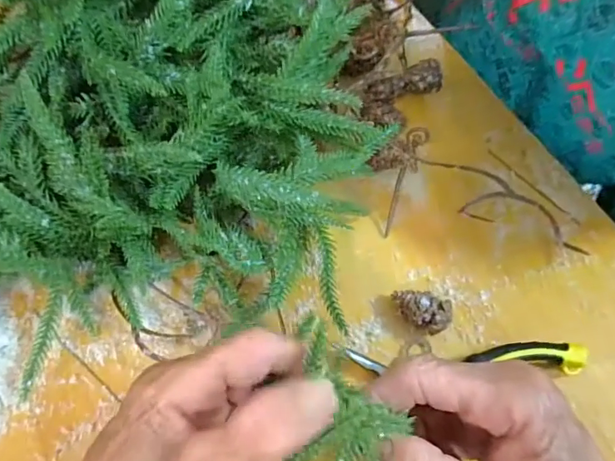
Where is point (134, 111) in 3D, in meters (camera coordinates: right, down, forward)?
(-0.100, -0.068, 0.280)

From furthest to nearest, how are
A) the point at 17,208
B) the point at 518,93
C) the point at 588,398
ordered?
the point at 518,93, the point at 588,398, the point at 17,208

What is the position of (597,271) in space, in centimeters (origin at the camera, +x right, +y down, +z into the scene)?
(18.2, 2.6, 31.1)

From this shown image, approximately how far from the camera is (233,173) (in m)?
0.290

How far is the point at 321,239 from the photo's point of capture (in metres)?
0.278

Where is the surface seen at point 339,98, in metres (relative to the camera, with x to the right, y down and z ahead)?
(0.016, -0.068, 0.252)

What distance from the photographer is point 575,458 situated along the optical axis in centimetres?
18.0

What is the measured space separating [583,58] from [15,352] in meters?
0.359

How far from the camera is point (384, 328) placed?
300mm

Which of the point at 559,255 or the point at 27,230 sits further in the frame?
the point at 559,255

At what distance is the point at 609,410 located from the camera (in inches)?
10.98

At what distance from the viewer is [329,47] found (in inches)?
11.19

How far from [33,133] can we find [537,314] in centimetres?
31.1

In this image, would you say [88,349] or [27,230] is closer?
[27,230]

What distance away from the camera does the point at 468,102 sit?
37.0 centimetres

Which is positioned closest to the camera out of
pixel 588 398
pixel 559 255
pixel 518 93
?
pixel 588 398

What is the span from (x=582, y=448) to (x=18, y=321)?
0.310m

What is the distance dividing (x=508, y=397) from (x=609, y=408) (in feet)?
0.453

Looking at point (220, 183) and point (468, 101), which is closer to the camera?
point (220, 183)

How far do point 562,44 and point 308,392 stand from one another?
8.51 inches

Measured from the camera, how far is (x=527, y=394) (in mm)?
186

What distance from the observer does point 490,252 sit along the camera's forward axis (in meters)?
0.318

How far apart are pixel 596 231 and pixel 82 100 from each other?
1.078 ft
